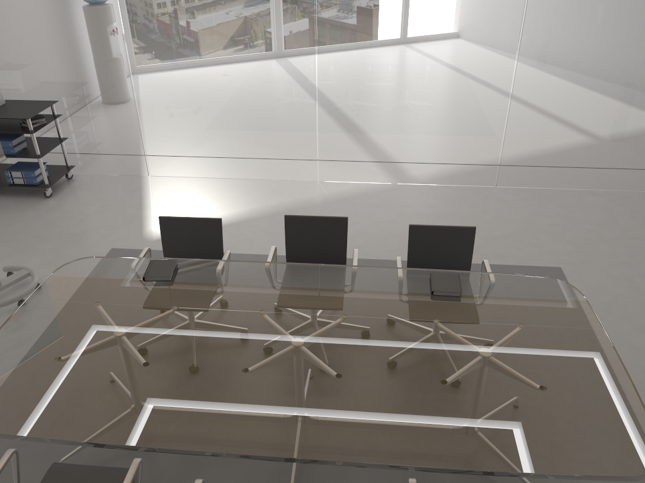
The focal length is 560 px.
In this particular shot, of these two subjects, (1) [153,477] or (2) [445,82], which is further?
(2) [445,82]

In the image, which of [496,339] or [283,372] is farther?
[496,339]

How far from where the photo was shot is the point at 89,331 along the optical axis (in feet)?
9.22

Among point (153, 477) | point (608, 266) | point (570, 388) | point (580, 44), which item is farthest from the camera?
point (580, 44)

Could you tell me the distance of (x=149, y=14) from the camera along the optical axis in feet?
17.4

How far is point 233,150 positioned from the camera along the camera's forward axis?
5.93 m

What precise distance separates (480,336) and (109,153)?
15.6 feet

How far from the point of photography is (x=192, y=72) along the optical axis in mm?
5538

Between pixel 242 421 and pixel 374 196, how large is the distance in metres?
3.70

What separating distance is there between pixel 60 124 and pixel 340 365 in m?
4.80

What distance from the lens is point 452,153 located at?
225 inches

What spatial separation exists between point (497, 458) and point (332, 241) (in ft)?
6.17

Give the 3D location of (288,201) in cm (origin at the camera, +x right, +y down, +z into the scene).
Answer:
(-35, -40, 562)

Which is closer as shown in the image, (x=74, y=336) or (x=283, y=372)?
(x=283, y=372)

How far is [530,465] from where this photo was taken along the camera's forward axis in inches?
83.4

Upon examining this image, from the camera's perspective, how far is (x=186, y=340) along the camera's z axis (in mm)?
2743

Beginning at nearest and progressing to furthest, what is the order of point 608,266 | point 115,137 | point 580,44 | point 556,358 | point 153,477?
point 556,358
point 153,477
point 608,266
point 580,44
point 115,137

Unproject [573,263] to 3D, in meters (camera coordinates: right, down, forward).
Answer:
(2.08, 0.18, 4.62)

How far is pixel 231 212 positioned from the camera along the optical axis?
543 cm

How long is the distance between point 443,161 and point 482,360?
11.5ft

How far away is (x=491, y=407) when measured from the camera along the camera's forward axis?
2.36 metres

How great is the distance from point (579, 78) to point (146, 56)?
13.7ft

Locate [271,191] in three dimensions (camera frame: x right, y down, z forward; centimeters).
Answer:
(-53, -52, 583)
